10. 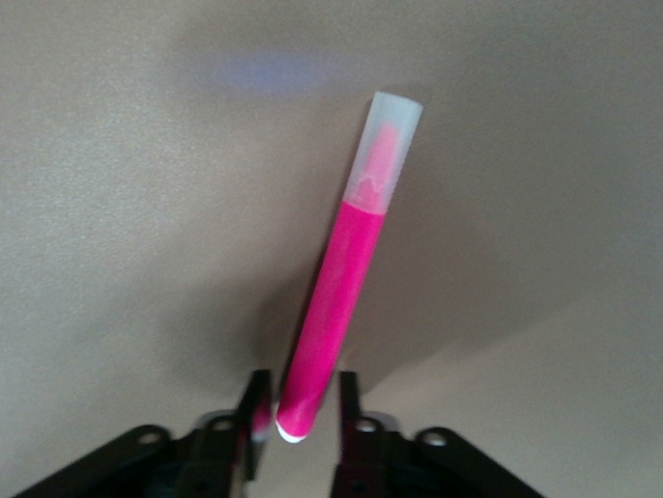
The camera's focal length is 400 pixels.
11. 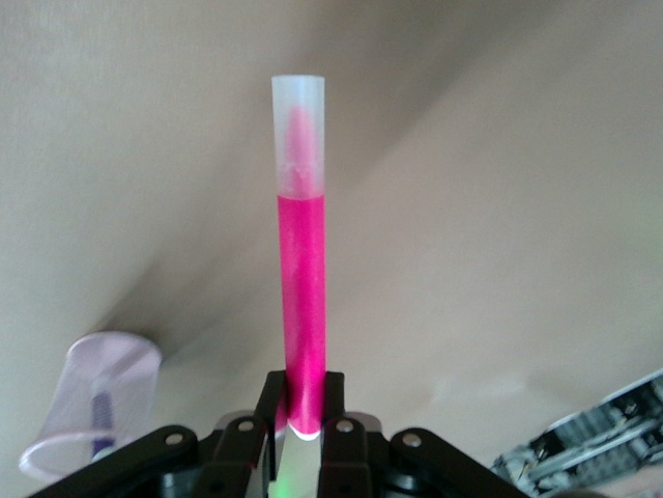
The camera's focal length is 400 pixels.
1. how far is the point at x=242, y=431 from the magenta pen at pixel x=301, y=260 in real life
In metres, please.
0.053
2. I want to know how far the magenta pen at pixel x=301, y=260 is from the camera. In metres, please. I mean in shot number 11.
0.129
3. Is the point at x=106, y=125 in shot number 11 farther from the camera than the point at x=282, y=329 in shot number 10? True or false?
True.
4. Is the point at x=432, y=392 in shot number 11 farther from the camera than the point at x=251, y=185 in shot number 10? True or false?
True.
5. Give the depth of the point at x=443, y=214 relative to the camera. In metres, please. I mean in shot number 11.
0.334
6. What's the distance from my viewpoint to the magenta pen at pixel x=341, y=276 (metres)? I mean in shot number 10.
0.135
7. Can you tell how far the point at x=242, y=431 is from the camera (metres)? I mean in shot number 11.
0.116
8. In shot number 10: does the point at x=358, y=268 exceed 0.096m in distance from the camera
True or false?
True.
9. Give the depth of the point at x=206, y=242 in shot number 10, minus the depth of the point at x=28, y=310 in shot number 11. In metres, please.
-0.195
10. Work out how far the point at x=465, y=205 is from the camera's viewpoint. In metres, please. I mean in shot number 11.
0.332
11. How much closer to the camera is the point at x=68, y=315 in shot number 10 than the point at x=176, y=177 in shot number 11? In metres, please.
0.134
